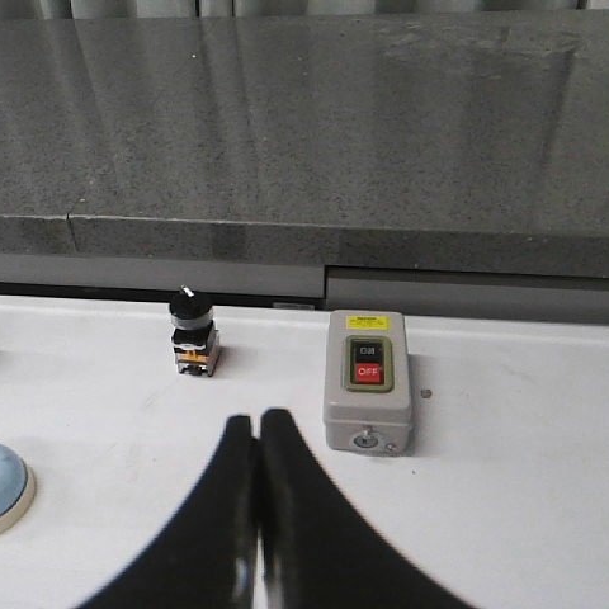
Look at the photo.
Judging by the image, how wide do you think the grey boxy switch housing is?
5.6 centimeters, roughly.
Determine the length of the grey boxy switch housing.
close to 10.6 centimeters
